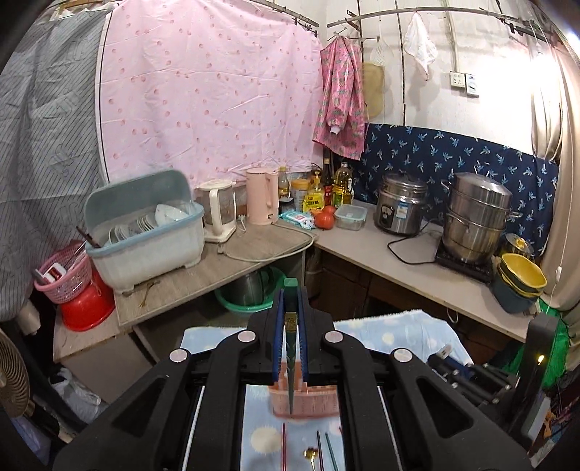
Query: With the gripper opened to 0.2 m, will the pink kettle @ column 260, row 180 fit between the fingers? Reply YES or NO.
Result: YES
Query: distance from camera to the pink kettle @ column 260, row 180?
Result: 929 mm
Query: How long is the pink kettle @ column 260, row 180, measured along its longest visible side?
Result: 258 mm
